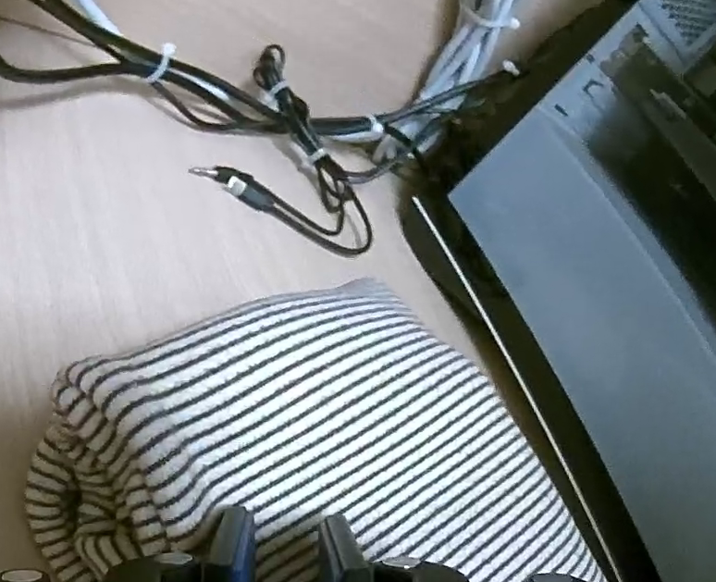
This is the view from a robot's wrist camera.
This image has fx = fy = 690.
### Estimate the true distance between the spot at x=327, y=187 and the spot at x=563, y=233.
(A) 14 cm (B) 28 cm (C) 7 cm
A

### Tell me how far into the scene the spot at x=236, y=110 sits, measured from the camera.
(A) 18 cm (B) 59 cm (C) 26 cm (D) 39 cm
D

### Which object lies further away from the lens, the spot at x=340, y=229 or the spot at x=633, y=450?
(A) the spot at x=340, y=229 (B) the spot at x=633, y=450
A

### distance the spot at x=633, y=450 and the spot at x=467, y=2
(A) 16 cm (B) 29 cm
B

### Estimate the extra distance from the camera to the spot at x=327, y=187 compared with the spot at x=632, y=303.
(A) 8 cm (B) 6 cm (C) 4 cm
B

